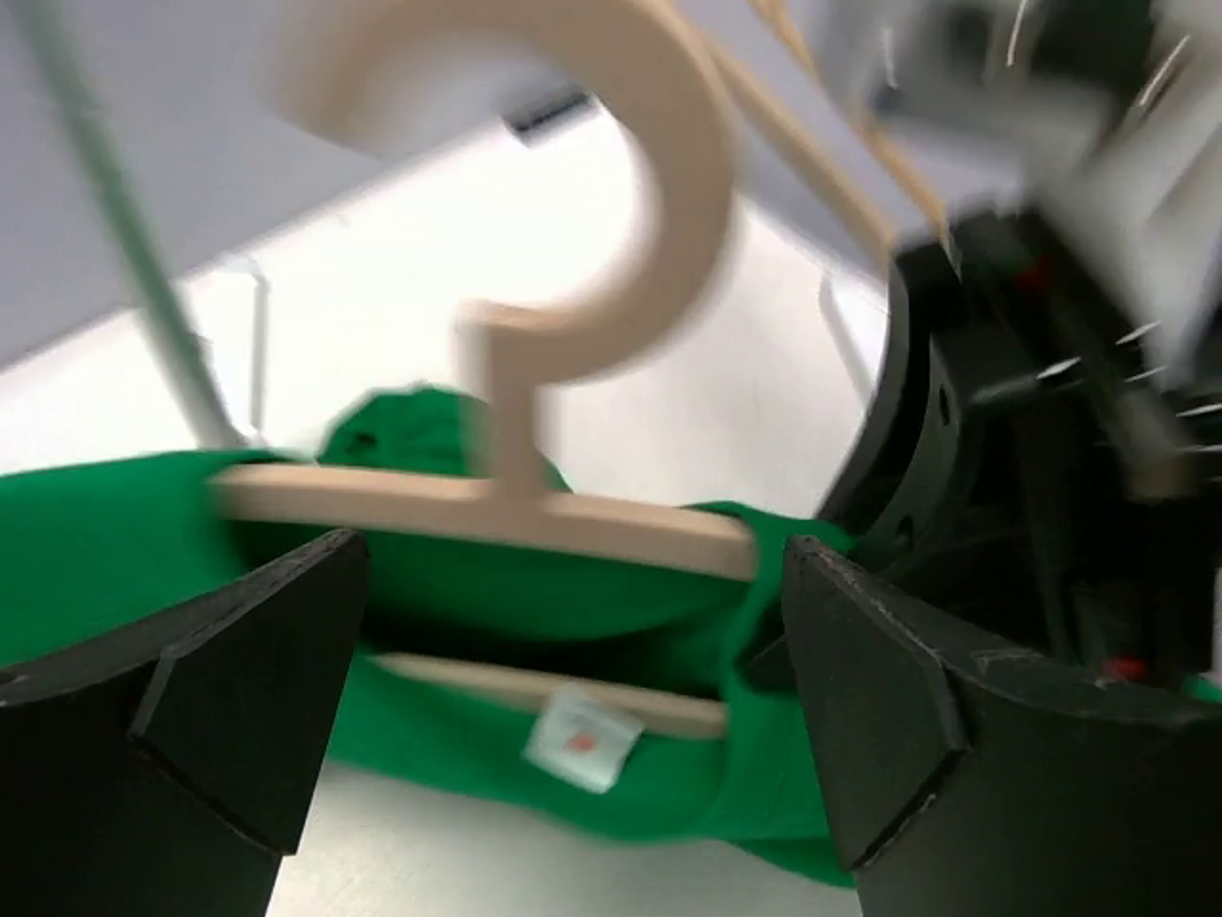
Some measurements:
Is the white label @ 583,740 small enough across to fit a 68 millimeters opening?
Yes.
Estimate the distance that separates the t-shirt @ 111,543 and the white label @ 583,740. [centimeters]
14.3
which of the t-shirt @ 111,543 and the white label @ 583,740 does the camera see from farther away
white label
